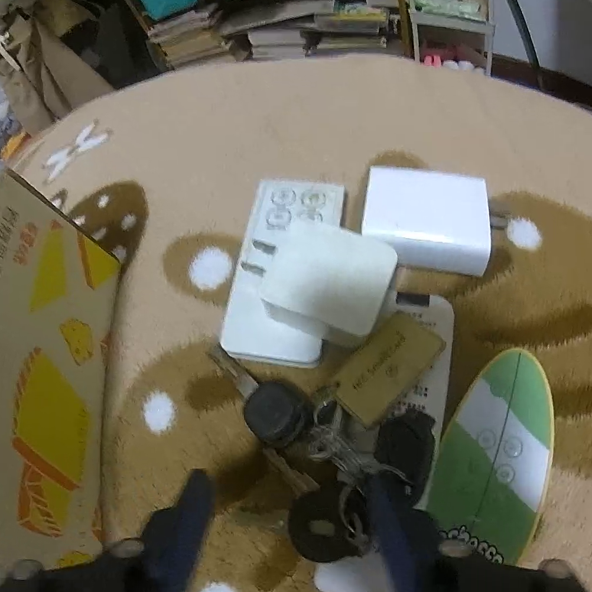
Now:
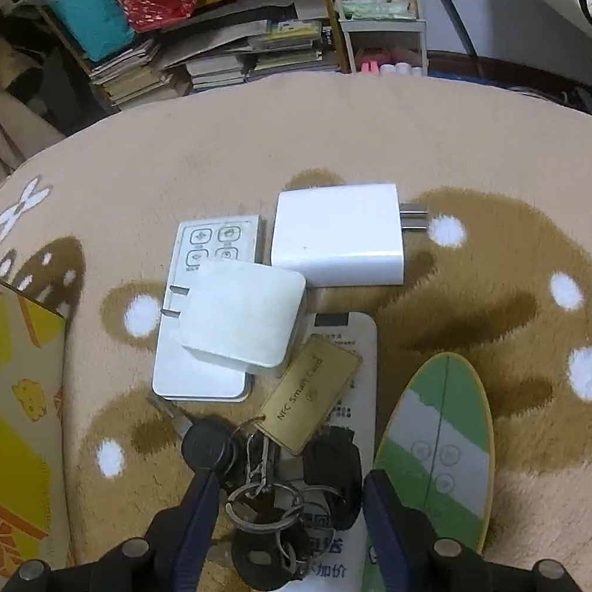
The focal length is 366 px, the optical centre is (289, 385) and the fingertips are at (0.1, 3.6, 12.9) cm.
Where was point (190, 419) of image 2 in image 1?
[255, 379]
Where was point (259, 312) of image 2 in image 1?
[350, 279]
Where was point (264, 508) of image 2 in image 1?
[326, 481]
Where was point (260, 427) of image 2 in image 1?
[335, 395]
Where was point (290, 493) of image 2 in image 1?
[355, 468]
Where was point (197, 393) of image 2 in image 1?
[267, 353]
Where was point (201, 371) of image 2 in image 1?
[275, 331]
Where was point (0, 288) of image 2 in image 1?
[60, 220]
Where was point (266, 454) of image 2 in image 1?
[337, 423]
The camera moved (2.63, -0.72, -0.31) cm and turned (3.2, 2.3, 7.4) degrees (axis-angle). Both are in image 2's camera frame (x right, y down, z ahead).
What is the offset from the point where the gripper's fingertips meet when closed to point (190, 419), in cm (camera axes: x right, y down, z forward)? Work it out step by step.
Same point in image 1: (255, 379)
Lens distortion: small
Corrected for the turn = (255, 379) rotated by (-3.2, -2.3, -7.4) degrees = (241, 405)
Parallax in x = 241 - 190 = 51 px
Pixels from centre = 241 - 289 = -48 px
Depth = (focal length × move right - pixels from centre × move ahead) / parallax = (366 × 2.63 - (-48) × (-0.31)) / 51 = (962.58 - 14.88) / 51 = 947.7 / 51 = 18.6 cm
Right of the camera ≈ -5.2 cm
Down from the camera ≈ 1.8 cm
Offset = (right, down, depth) - fingertips = (-5.2, 1.8, 18.6) - (0.1, 3.6, 12.9) = (-5.3, -1.8, 5.7) cm
Would closing now pinch that exact spot? no
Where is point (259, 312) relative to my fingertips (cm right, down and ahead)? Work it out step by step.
Same point in image 1: (350, 279)
Lens distortion: small
Corrected for the turn = (350, 279) rotated by (-3.2, -2.3, -7.4) degrees = (322, 295)
Parallax in x = 322 - 259 = 63 px
Pixels from centre = 322 - 289 = 33 px
Depth = (focal length × move right - pixels from centre × move ahead) / parallax = (366 × 2.63 - 33 × (-0.31)) / 63 = (962.58 - (-10.23)) / 63 = 972.81 / 63 = 15.4 cm
Right of the camera = (x - centre x) × depth / focal length = (259 - 289) × 15.4 / 366 = -1.3 cm
Down from the camera = (y - centre y) × depth / focal length = (312 - 385) × 15.4 / 366 = -3.1 cm
Offset = (right, down, depth) - fingertips = (-1.3, -3.1, 15.4) - (0.1, 3.6, 12.9) = (-1.4, -6.7, 2.5) cm
Would closing now pinch that exact spot? no
